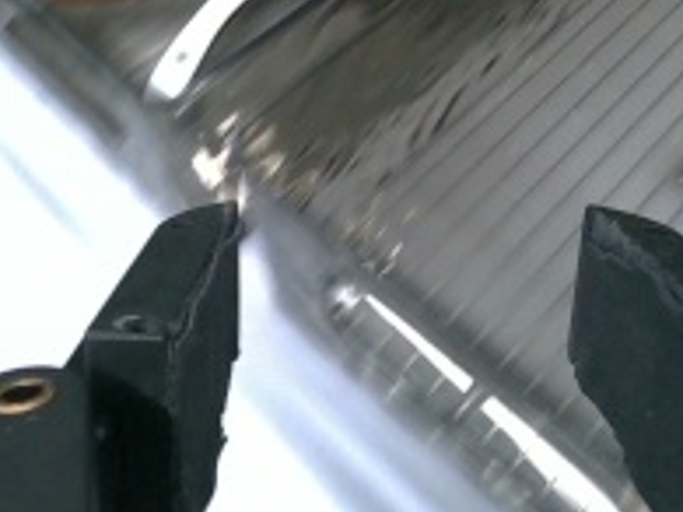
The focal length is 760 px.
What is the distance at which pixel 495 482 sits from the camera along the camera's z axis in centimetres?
19.7

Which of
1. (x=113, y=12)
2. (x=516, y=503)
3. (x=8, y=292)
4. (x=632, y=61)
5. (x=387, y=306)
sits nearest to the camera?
(x=387, y=306)

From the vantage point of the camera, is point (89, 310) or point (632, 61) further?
point (632, 61)

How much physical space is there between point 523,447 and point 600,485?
0.020 meters

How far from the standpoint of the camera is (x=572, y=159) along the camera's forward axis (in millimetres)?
260

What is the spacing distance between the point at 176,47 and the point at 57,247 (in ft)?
0.279

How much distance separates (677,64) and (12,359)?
0.828 feet

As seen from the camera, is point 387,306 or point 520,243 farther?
point 520,243

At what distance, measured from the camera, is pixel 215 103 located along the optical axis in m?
0.196

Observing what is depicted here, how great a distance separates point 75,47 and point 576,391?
0.171m

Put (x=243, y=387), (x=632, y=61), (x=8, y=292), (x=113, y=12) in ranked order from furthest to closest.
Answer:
1. (x=113, y=12)
2. (x=632, y=61)
3. (x=8, y=292)
4. (x=243, y=387)

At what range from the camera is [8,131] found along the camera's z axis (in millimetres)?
281

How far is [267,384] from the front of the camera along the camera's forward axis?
0.227 m

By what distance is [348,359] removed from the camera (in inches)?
8.56

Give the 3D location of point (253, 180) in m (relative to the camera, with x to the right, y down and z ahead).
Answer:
(-0.021, -0.018, 0.178)

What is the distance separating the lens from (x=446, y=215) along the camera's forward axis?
0.253 m

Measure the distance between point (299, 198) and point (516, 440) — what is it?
0.402ft

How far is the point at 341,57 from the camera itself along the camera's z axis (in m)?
0.222

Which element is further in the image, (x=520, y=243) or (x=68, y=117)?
(x=68, y=117)

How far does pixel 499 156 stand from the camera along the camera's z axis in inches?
10.35

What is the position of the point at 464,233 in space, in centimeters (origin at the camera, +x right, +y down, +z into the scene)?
(4.0, -0.8, 24.9)

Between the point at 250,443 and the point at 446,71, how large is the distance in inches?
5.79

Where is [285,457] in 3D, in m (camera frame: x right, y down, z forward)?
(-0.016, 0.056, 0.216)
